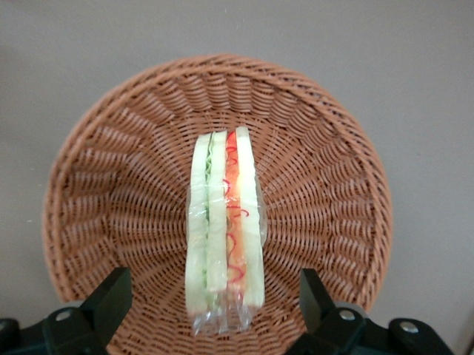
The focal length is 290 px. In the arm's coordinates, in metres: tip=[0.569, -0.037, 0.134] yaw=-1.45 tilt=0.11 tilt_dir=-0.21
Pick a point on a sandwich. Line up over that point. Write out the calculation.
Sandwich: at (224, 229)
Where the gripper would land: (218, 265)
Offset right in the picture ~ 0.003 m
Offset up in the picture ~ 0.019 m
Picture right, in the arm's axes = (cos(yaw), sin(yaw)) = (cos(-1.45), sin(-1.45)) = (0.121, -0.993)
Picture up, in the arm's axes = (-sin(yaw), cos(yaw)) = (0.993, 0.121)
Move = offset right * picture right + offset up * picture up = 0.003 * (0.121, -0.993) + 0.019 * (0.993, 0.121) = (0.019, -0.001) m
New position = tip + move = (0.569, -0.037) + (0.019, -0.001) = (0.588, -0.038) m
Length of the move = sqrt(0.019**2 + (-0.001)**2) = 0.019 m
Lined up to begin with (within 0.02 m)? 0.019 < 0.02, so yes
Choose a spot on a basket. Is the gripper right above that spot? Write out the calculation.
Basket: at (119, 191)
Where the gripper would land: (218, 265)
Offset right in the picture ~ -0.099 m
Offset up in the picture ~ 0.036 m
Picture right, in the arm's axes = (cos(yaw), sin(yaw)) = (cos(-1.45), sin(-1.45)) = (0.121, -0.993)
Picture up, in the arm's axes = (-sin(yaw), cos(yaw)) = (0.993, 0.121)
Move = offset right * picture right + offset up * picture up = -0.099 * (0.121, -0.993) + 0.036 * (0.993, 0.121) = (0.024, 0.103) m
New position = tip + move = (0.569, -0.037) + (0.024, 0.103) = (0.593, 0.066) m
Length of the move = sqrt(0.024**2 + 0.103**2) = 0.106 m
Lined up (within 0.02 m)? 0.106 >= 0.02, so no
